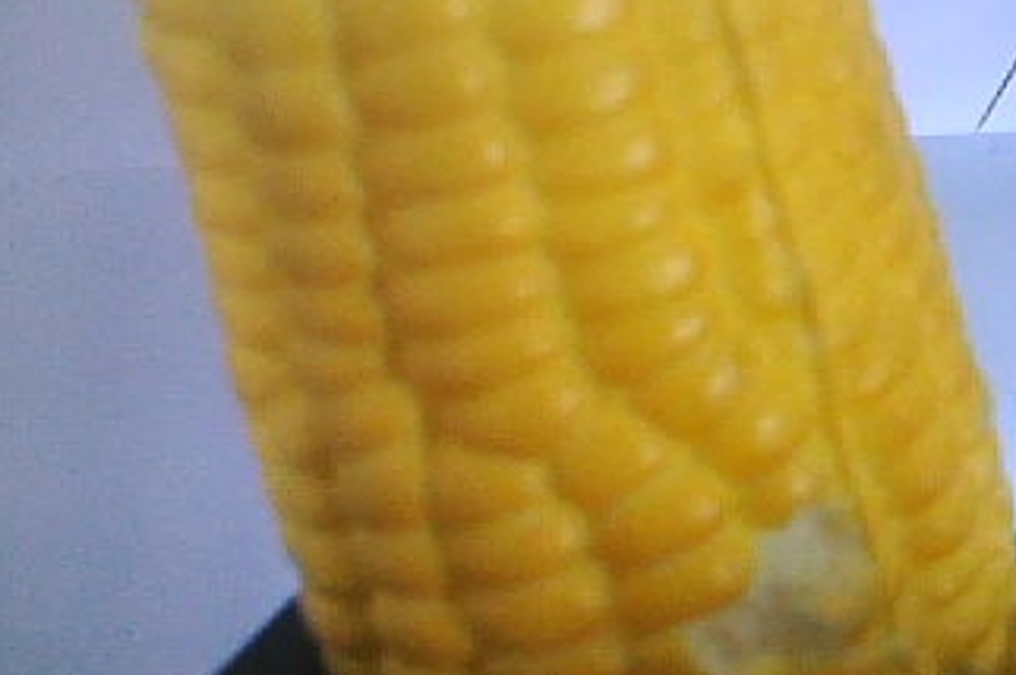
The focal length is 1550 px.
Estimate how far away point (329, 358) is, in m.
0.086
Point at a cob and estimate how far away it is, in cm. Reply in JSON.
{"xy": [604, 373], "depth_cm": 8.4}
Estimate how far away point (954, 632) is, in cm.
9.3
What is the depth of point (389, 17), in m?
0.081
